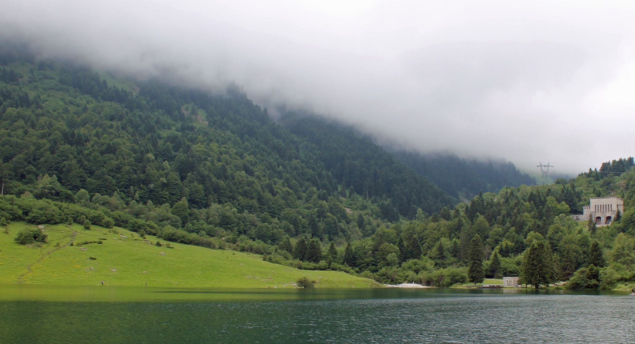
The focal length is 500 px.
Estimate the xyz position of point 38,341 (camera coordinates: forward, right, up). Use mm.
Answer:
(55519, -29055, -17883)

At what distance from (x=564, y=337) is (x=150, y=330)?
5128 centimetres

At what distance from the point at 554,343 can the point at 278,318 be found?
137 feet

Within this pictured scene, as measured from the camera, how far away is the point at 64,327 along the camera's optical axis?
64814 mm

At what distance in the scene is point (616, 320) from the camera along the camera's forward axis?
7210 cm

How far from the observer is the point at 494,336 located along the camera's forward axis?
61309mm

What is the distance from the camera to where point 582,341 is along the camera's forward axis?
182ft

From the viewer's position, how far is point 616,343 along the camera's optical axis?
175 ft

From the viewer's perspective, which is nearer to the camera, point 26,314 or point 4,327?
point 4,327

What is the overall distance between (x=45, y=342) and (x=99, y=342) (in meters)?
5.04

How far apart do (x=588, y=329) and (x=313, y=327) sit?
1479 inches

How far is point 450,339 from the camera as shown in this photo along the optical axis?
59989mm

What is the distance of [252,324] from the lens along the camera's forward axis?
71.9 meters

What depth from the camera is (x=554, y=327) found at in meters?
67.0

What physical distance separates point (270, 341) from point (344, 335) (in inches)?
402

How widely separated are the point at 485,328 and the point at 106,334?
159 ft

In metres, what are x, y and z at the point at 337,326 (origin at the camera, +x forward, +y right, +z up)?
(72.26, 3.09, -22.49)

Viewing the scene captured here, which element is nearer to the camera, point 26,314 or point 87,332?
point 87,332

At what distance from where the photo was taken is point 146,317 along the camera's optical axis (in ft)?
252

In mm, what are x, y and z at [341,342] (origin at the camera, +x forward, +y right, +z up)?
(58680, 3002, -20162)
